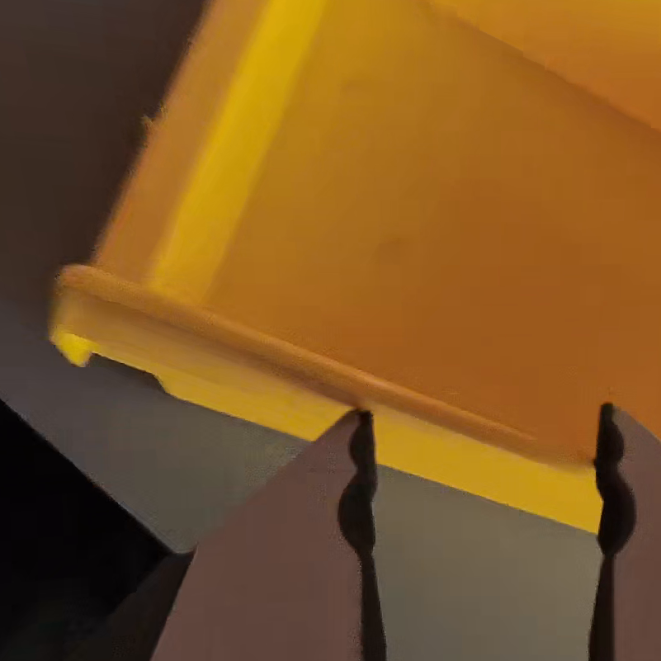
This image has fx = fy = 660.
point (263, 548) range from camera - 0.094 meters
point (424, 58) rearward offset from point (423, 589) - 0.080 meters
depth difference (point (124, 27) farther than point (432, 526)) - 0.053 meters
point (398, 650) distance to camera - 0.201 meters
depth reading for point (87, 303) - 0.148 meters
